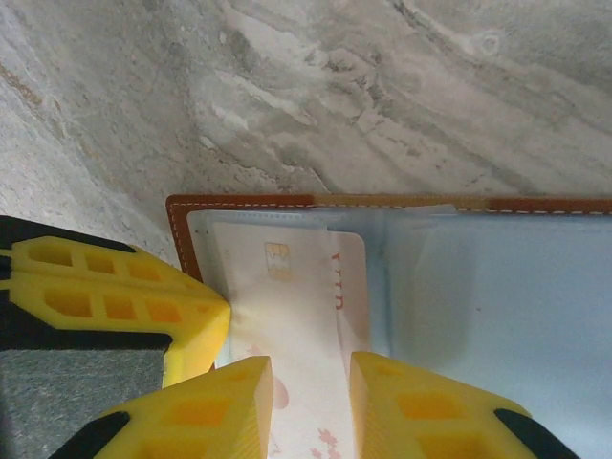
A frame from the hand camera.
TCP approach offset of the whitish card seen at x=287, y=306 - 0.020 m
the whitish card seen at x=287, y=306 left/right from fingers - Left by 0.007 m
